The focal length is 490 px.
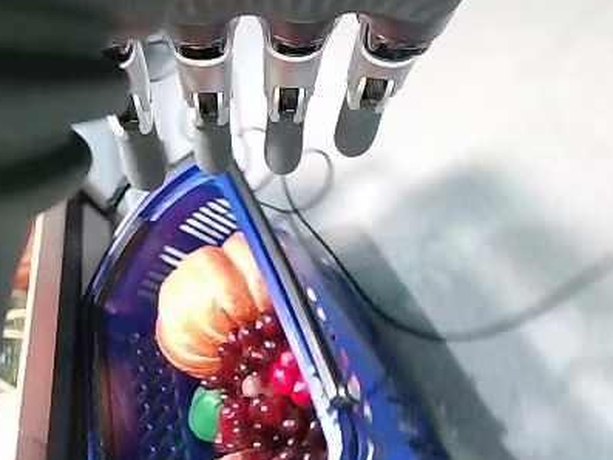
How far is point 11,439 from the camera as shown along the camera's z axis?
43.4 centimetres

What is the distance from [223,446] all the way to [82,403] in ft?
0.567

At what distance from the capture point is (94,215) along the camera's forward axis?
0.774m

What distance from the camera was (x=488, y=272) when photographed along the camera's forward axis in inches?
28.25

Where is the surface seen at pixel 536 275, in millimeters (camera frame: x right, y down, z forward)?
(297, 62, 680)

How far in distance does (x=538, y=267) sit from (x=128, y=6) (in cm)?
70.6

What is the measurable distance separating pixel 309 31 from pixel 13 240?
8.7 cm

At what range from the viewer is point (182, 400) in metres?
0.625

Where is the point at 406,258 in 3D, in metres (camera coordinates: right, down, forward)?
(0.158, 0.047, 0.804)

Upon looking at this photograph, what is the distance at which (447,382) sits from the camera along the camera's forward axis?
2.250 feet

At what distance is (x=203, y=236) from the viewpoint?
64.4 cm

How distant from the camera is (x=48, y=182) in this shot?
58 mm

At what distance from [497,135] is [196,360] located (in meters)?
0.563

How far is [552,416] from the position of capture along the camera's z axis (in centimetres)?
60.1

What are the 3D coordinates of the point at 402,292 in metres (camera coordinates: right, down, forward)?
(0.148, 0.098, 0.781)

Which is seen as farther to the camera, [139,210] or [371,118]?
[139,210]

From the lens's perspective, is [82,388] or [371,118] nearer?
[371,118]

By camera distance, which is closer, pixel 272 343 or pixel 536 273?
pixel 272 343

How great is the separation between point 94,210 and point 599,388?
0.739 meters

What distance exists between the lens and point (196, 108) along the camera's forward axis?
0.155m

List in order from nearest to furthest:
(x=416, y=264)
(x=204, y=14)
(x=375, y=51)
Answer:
1. (x=204, y=14)
2. (x=375, y=51)
3. (x=416, y=264)

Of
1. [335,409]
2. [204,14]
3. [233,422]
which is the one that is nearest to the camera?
[204,14]

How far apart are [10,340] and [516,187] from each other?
70.1 centimetres
